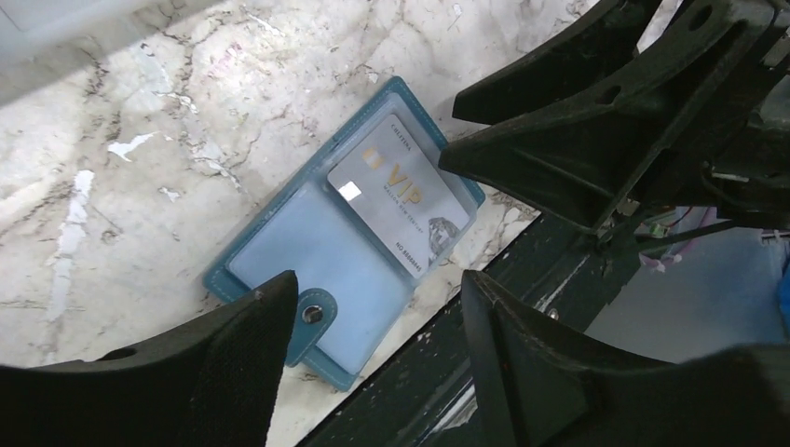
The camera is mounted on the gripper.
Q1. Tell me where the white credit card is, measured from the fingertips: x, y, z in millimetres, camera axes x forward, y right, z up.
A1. 81, -1, 46

